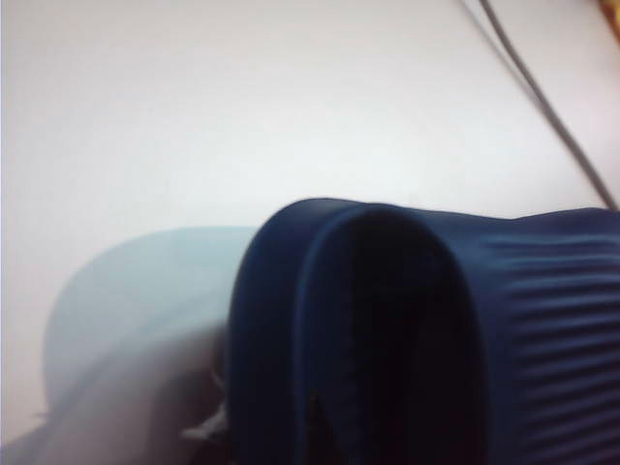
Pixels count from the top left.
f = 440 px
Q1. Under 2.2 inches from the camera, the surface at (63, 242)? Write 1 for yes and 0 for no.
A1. 0

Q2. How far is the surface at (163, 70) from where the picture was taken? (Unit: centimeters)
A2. 17.6 centimeters

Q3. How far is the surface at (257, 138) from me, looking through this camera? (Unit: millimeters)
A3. 192 millimeters

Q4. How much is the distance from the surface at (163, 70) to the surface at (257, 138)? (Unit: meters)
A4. 0.045 meters

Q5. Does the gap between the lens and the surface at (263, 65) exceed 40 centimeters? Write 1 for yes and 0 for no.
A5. 0

